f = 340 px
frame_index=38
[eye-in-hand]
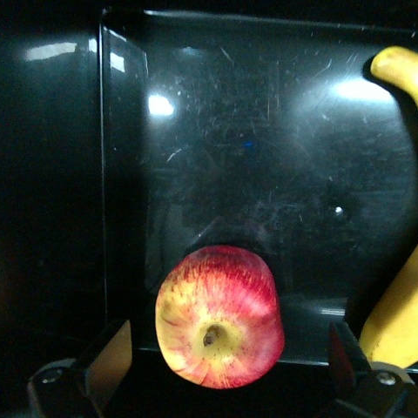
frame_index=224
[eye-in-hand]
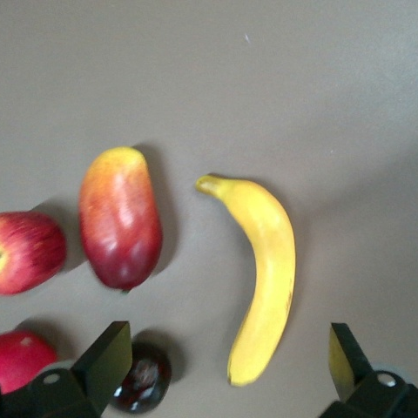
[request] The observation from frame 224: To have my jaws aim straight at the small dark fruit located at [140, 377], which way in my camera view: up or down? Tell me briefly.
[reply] Should be down.
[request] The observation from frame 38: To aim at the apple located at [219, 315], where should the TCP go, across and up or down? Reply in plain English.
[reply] 4 mm to the left and 14 mm up to line up with the apple located at [219, 315].
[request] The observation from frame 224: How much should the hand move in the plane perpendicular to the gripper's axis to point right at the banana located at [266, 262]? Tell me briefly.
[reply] Correction is 23 mm to the right and 12 mm up.
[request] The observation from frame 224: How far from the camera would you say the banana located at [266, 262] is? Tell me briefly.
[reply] Close to 278 mm.
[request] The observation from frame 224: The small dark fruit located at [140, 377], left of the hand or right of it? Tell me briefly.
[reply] I'd say left.
